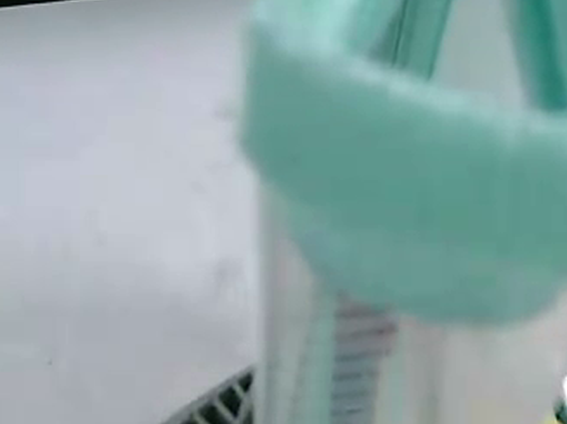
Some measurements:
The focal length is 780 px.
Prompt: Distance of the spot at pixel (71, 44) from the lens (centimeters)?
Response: 42.1 centimeters.

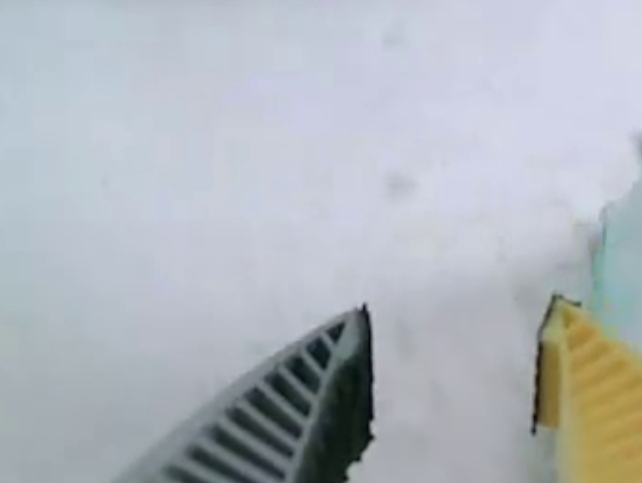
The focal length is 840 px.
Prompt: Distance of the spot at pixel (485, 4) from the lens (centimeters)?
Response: 42.9 centimeters.

